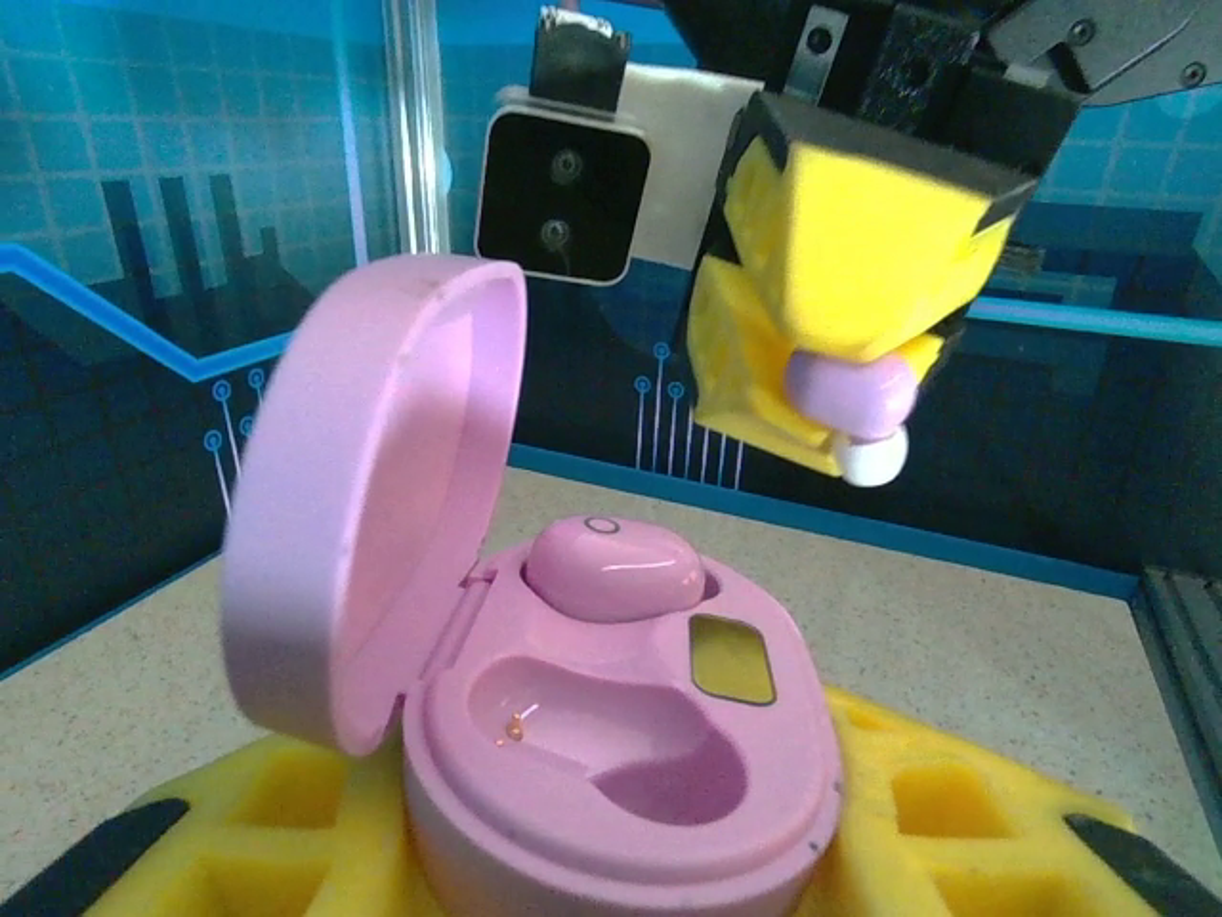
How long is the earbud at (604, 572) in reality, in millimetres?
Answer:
20 millimetres
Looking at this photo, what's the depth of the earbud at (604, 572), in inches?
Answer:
3 inches
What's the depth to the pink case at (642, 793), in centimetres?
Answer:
6 centimetres
